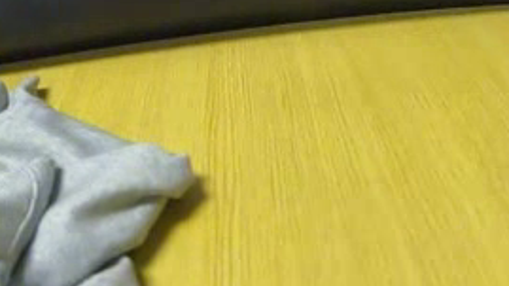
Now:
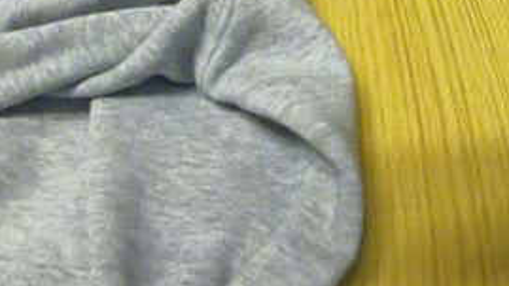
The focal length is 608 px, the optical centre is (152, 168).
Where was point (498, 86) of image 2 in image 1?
out of view
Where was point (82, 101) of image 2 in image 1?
out of view
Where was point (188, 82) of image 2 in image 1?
out of view
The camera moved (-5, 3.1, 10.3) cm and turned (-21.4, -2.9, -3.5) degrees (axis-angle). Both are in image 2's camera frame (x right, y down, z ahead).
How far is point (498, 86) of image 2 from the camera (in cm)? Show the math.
Same point in image 1: out of view, so can't triangulate
Depth ≈ 19.9 cm
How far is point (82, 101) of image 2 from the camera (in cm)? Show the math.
Same point in image 1: out of view, so can't triangulate
Depth ≈ 21.3 cm
